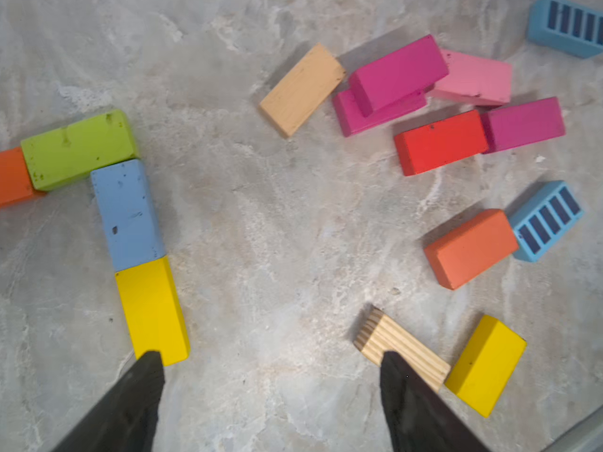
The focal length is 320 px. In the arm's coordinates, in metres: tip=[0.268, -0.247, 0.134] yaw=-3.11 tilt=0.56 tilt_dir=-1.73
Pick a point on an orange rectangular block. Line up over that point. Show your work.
Orange rectangular block: at (470, 250)
Going straight down, the gripper lands at: (251, 276)
Offset right in the picture ≈ 0.154 m
Offset up in the picture ≈ 0.016 m
Picture right, in the arm's axes = (cos(yaw), sin(yaw)) = (cos(-3.11), sin(-3.11)) = (-1.000, -0.032)
Picture up, in the arm's axes = (-sin(yaw), cos(yaw)) = (0.032, -1.000)
Move = offset right * picture right + offset up * picture up = 0.154 * (-1.000, -0.032) + 0.016 * (0.032, -1.000) = (-0.153, -0.021) m
Target = tip + move = (0.268, -0.247) + (-0.153, -0.021) = (0.115, -0.268) m
Length of the move = sqrt((-0.153)^2 + (-0.021)^2) = 0.154 m
Already lined up (within 0.02 m)? 0.154 >= 0.02, so no
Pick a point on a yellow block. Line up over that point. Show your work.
Yellow block: at (483, 370)
Going straight down, the gripper lands at: (251, 276)
Offset right in the picture ≈ 0.160 m
Offset up in the picture ≈ -0.061 m
Picture right, in the arm's axes = (cos(yaw), sin(yaw)) = (cos(-3.11), sin(-3.11)) = (-1.000, -0.032)
Picture up, in the arm's axes = (-sin(yaw), cos(yaw)) = (0.032, -1.000)
Move = offset right * picture right + offset up * picture up = 0.160 * (-1.000, -0.032) + (-0.061) * (0.032, -1.000) = (-0.162, 0.056) m
Target = tip + move = (0.268, -0.247) + (-0.162, 0.056) = (0.106, -0.191) m
Length of the move = sqrt((-0.162)^2 + 0.056^2) = 0.171 m
Already lined up (within 0.02 m)? 0.171 >= 0.02, so no
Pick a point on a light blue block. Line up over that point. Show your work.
Light blue block: at (119, 181)
Going straight down, the gripper lands at: (251, 276)
Offset right in the picture ≈ -0.083 m
Offset up in the picture ≈ 0.060 m
Picture right, in the arm's axes = (cos(yaw), sin(yaw)) = (cos(-3.11), sin(-3.11)) = (-1.000, -0.032)
Picture up, in the arm's axes = (-sin(yaw), cos(yaw)) = (0.032, -1.000)
Move = offset right * picture right + offset up * picture up = -0.083 * (-1.000, -0.032) + 0.060 * (0.032, -1.000) = (0.085, -0.057) m
Target = tip + move = (0.268, -0.247) + (0.085, -0.057) = (0.353, -0.304) m
Length of the move = sqrt(0.085^2 + (-0.057)^2) = 0.102 m
Already lined up (within 0.02 m)? 0.102 >= 0.02, so no
